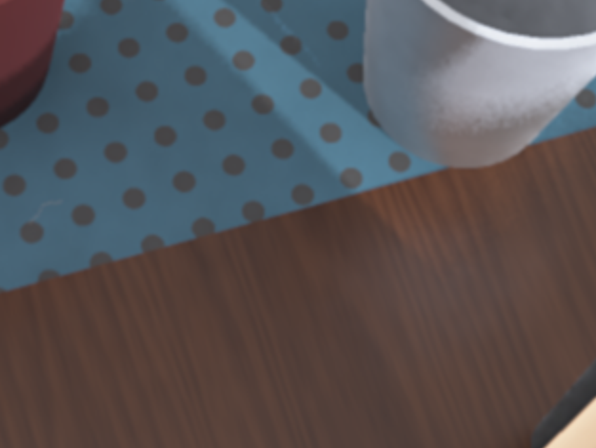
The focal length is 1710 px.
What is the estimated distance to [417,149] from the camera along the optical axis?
0.551 m

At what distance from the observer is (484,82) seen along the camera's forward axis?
0.482m

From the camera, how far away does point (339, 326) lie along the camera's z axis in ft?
1.747

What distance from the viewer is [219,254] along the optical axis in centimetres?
53.7

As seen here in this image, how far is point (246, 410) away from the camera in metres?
0.519
